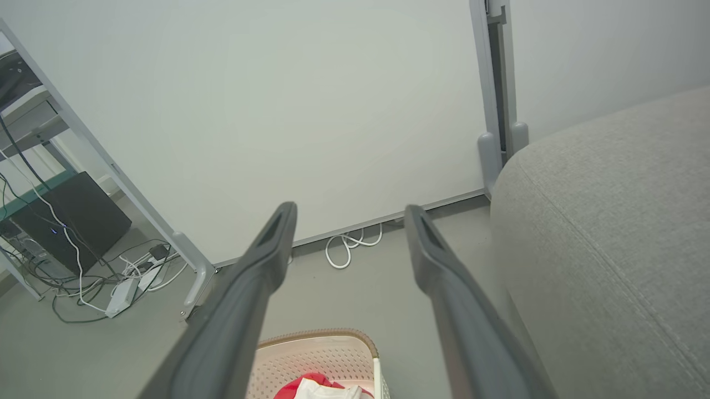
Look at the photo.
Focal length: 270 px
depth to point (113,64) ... 0.591 m
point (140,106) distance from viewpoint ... 0.642 m
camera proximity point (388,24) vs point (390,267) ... Point (388,24)
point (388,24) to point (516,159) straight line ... 0.372 m
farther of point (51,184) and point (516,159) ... Point (51,184)
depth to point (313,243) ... 0.965 m
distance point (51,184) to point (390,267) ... 1.935 m
